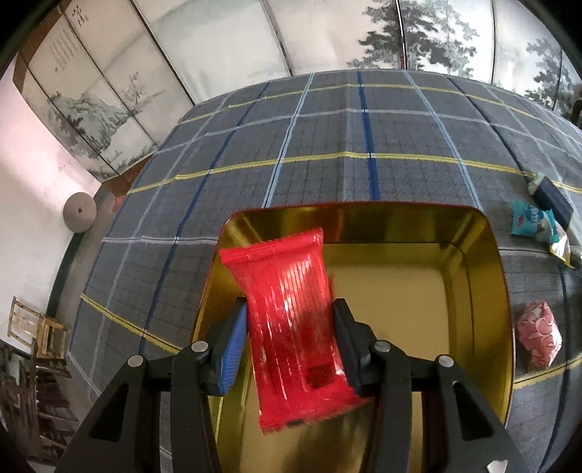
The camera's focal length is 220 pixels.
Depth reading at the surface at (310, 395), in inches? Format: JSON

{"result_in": 3.5}

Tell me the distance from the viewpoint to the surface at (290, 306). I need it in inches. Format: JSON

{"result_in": 4.2}

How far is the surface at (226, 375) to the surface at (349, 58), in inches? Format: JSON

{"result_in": 40.6}

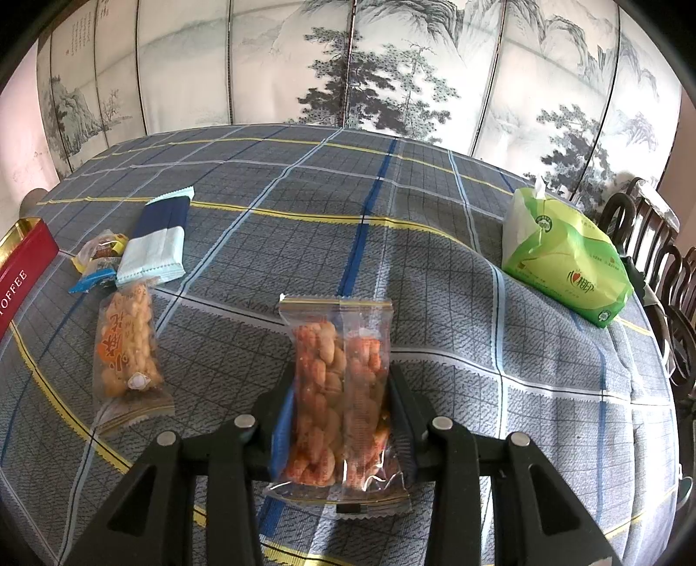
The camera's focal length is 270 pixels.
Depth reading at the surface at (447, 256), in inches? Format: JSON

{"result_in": 7.1}

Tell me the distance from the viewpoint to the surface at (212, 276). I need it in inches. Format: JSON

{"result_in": 6.5}

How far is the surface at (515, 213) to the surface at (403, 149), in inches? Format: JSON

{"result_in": 10.3}

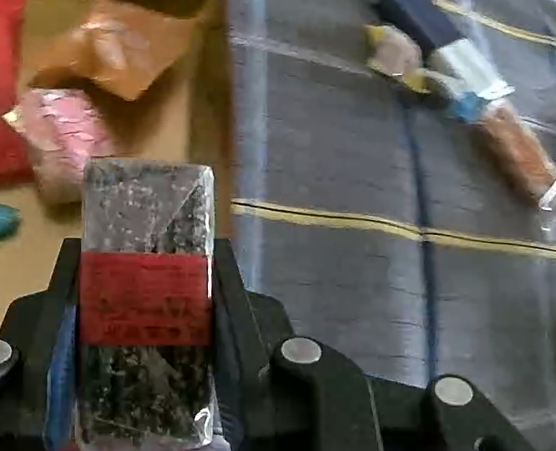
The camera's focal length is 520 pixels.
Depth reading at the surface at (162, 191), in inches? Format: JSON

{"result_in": 4.0}

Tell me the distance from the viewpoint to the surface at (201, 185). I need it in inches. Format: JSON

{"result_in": 4.1}

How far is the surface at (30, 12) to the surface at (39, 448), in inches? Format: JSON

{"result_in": 10.1}

